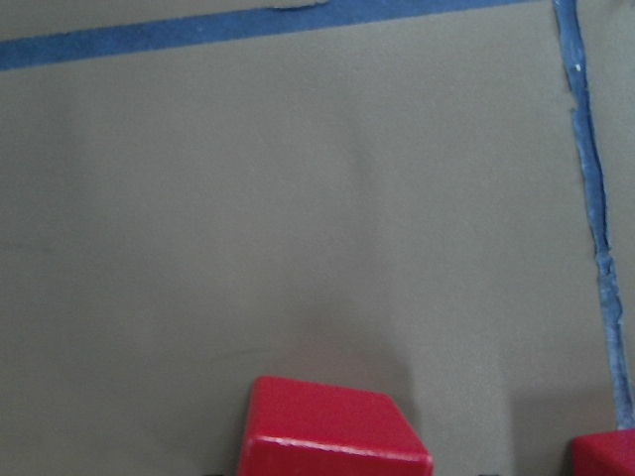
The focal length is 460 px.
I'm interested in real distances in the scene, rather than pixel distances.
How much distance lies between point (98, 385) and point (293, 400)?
7.1 centimetres

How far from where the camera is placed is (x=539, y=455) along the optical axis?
0.580 ft

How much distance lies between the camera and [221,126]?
0.541 ft

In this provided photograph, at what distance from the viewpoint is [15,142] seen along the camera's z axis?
0.158 metres

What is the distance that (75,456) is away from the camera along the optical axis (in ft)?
0.528

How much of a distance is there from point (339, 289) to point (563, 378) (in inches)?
3.69

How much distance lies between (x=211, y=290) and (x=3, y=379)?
7.7cm

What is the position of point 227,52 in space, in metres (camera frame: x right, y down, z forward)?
(-0.032, -0.067, 0.165)

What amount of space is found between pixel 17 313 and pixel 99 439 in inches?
2.06

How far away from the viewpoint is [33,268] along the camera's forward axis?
0.522 feet

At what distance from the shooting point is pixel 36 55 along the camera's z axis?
159 mm

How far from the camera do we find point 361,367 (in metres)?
0.170

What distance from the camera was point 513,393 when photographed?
0.176 metres

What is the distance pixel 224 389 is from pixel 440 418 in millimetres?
81

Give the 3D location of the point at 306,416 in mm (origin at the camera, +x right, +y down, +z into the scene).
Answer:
(-3, 51, 133)

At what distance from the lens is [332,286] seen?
0.169 meters

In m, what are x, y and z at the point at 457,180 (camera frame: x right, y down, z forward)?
(0.052, -0.022, 0.173)

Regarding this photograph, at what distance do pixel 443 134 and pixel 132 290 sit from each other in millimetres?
126
